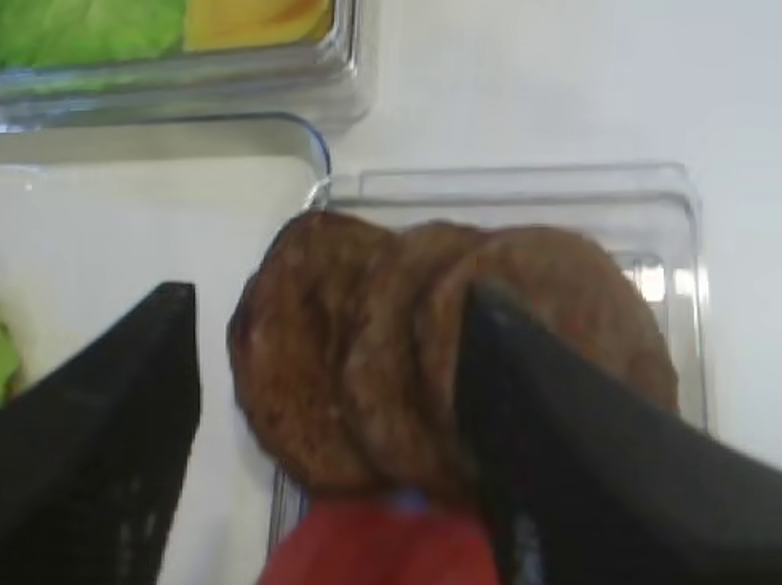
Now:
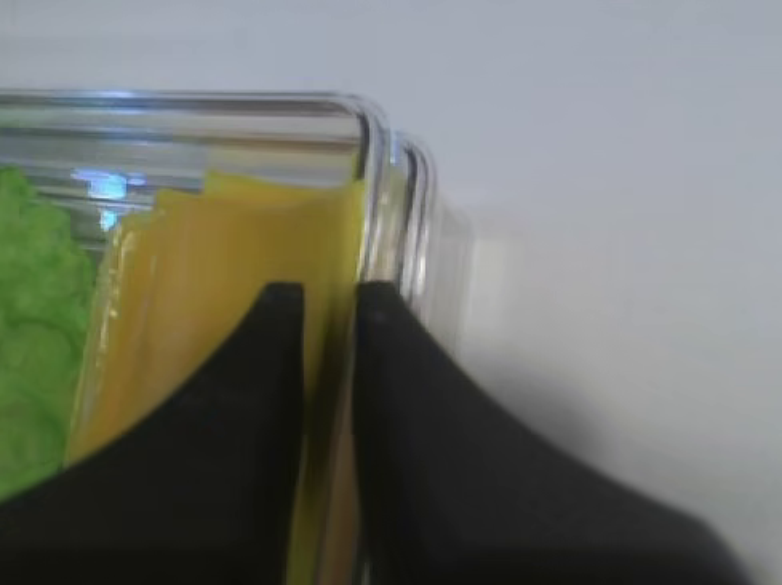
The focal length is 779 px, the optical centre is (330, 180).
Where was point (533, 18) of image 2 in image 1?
out of view
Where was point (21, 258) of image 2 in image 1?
out of view
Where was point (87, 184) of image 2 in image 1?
out of view
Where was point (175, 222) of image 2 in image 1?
out of view
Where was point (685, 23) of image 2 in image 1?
out of view
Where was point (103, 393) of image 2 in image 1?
out of view
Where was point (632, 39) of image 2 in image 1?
out of view
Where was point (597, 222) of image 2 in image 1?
out of view
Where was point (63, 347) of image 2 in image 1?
out of view
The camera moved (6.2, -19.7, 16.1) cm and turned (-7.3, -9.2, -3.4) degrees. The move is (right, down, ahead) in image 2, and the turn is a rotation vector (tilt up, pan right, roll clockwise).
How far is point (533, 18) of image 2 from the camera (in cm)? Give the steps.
Match in image 1: out of view, so can't triangulate
Depth ≈ 19.8 cm
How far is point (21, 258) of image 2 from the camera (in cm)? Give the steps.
Match in image 1: out of view, so can't triangulate
Depth ≈ 21.2 cm
